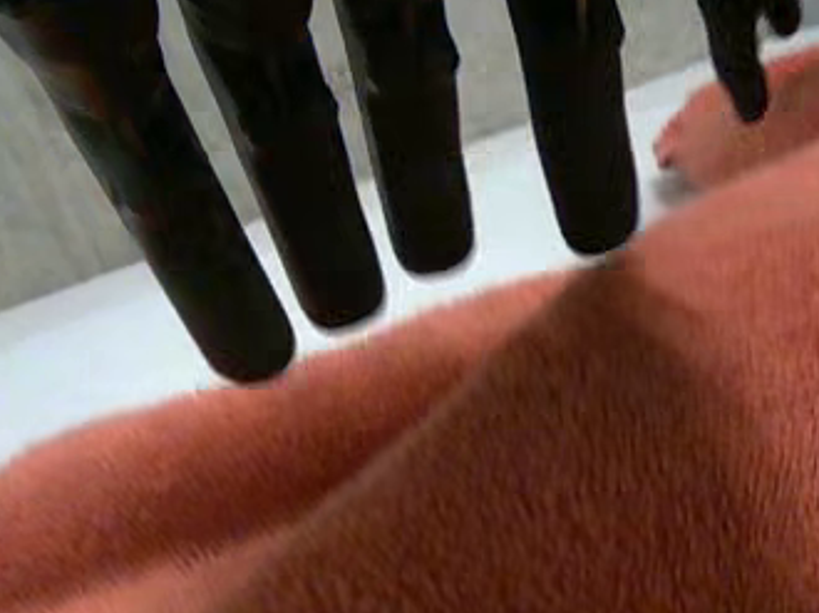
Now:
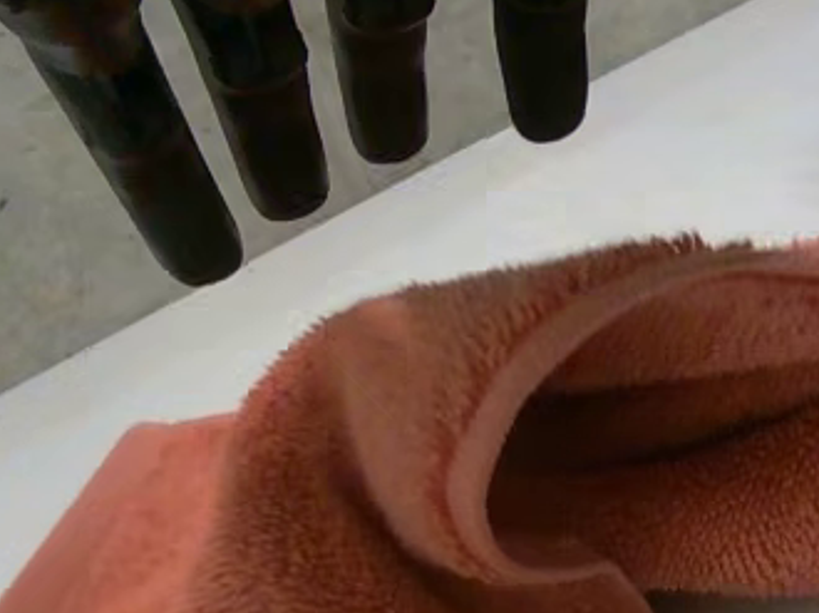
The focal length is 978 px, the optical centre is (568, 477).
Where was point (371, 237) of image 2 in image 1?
[66, 318]
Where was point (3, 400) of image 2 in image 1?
out of view
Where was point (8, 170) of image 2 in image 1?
out of view
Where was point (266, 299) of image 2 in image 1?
out of view
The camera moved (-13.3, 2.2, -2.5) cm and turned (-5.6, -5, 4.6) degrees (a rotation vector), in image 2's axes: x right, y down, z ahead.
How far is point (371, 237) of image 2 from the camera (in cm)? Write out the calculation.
In image 1: (66, 318)
Lens distortion: small
Without the rotation = (66, 318) rotated by (5.6, 5, -4.6) degrees = (147, 264)
Shift in x = 147 - 371 = -224 px
Pixels from centre = 147 - 568 = -421 px
Depth = (focal length × move right - pixels from centre × move ahead) / shift = (978 × (-13.3) - (-421) × (-2.5)) / (-224) = (-13007.4 - 1052.5) / (-224) = -14059.9 / (-224) = 62.8 cm
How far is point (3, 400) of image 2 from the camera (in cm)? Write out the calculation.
In image 1: out of view, so can't triangulate
Depth by eye ≈ 61.3 cm
